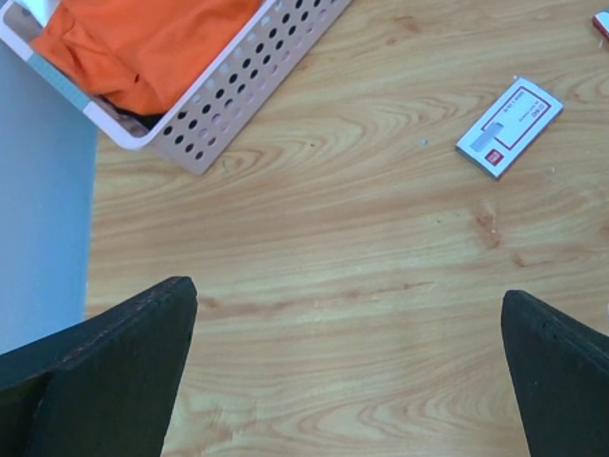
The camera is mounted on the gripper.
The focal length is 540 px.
1. Which one's nearer, the surface at (199,248) or the surface at (29,390)? Reply in plain English.
the surface at (29,390)
2. what is distance between the surface at (199,248) and the surface at (85,33)
Reply in plain English.
Roughly 7.8 inches.
3. The surface at (292,75) and the surface at (528,430): which of them is farther from the lens? Reply in plain English.
The surface at (292,75).
4. distance from the surface at (292,75) to the surface at (515,12)? Reply in plain English.
Looks like 7.2 inches.
5. Find the distance between the surface at (85,33) and the camera. Reply in plain English.
The surface at (85,33) sits about 17.4 inches away.
6. How far from the camera would you say the surface at (515,12) is? Reply in plain English.
15.7 inches from the camera.
7. How much distance separates the camera from the surface at (199,404)? Reply in plain English.
Roughly 15.5 inches.
8. How far apart are the surface at (29,390) and the surface at (199,404) in real space, point to point? Reply in plain English.
Approximately 13.2 inches.
